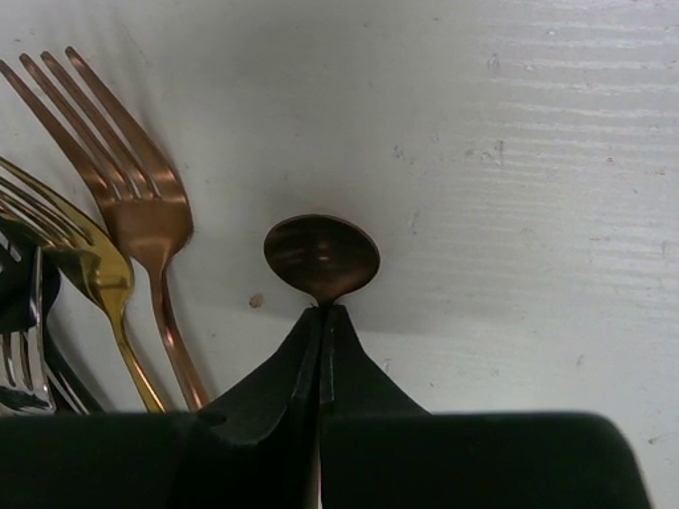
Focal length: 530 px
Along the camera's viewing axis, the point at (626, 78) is 4.3 inches out.
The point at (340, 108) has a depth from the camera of 4.8 inches.
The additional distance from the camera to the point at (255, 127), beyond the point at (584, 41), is 0.8 inches.
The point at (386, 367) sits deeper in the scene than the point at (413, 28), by 1.8 inches.
